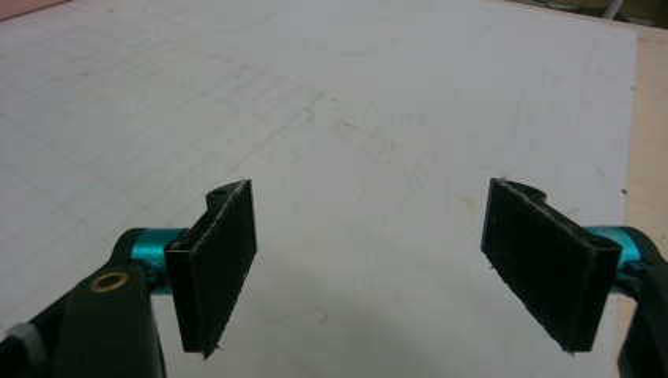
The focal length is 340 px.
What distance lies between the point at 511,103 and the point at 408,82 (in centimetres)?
7.6

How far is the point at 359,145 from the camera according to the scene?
21.6cm

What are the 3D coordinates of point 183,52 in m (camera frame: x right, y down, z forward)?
(-0.135, -0.122, 0.306)

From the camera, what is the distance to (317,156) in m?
0.210

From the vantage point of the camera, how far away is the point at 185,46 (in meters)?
0.314

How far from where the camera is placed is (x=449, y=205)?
0.183m

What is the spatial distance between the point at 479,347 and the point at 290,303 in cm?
7.8

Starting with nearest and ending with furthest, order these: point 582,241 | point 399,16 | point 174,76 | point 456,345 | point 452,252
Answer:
point 582,241 < point 456,345 < point 452,252 < point 174,76 < point 399,16

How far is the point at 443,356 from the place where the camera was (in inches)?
5.19

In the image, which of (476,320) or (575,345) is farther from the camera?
(476,320)

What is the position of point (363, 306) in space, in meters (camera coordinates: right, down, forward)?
(0.013, 0.050, 0.146)

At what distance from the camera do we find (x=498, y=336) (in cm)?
13.7

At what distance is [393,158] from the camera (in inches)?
8.22

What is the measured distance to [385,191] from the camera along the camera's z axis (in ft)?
0.624

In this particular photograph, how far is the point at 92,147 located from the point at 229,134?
0.087 m

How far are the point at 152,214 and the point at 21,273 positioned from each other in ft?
0.194

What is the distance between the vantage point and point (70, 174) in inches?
7.94

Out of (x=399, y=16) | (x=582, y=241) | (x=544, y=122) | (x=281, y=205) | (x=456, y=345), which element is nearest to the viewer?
(x=582, y=241)

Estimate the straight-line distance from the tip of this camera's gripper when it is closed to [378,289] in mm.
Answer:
55

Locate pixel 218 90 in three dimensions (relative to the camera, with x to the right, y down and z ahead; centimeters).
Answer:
(-8.9, -7.5, 26.2)

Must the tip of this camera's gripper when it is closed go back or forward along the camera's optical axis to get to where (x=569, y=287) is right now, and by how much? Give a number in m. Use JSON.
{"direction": "back", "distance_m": 0.042}

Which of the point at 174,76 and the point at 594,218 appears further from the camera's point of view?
the point at 174,76

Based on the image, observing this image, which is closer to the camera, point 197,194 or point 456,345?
point 456,345

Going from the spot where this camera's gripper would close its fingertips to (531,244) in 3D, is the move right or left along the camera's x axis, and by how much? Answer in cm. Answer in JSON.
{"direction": "right", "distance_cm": 3.8}

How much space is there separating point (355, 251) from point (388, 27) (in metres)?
0.260

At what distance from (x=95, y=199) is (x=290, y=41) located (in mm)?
213

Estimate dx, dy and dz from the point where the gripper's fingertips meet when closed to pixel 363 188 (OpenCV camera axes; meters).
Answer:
(0.008, -0.007, 0.080)
